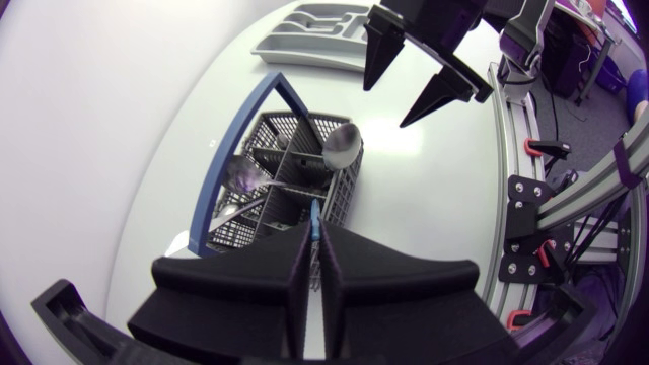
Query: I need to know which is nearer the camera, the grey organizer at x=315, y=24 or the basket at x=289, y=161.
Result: The basket.
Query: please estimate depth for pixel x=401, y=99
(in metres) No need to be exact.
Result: Roughly 0.42 metres.
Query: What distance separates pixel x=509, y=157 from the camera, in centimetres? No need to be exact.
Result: Roughly 27 centimetres.
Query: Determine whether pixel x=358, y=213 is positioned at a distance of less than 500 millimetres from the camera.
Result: Yes.
